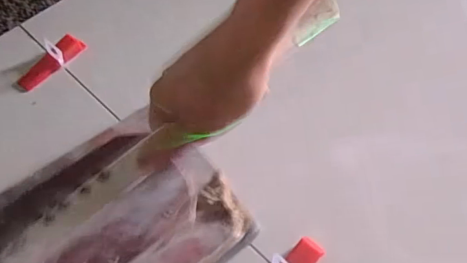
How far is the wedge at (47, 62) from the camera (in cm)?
48.5
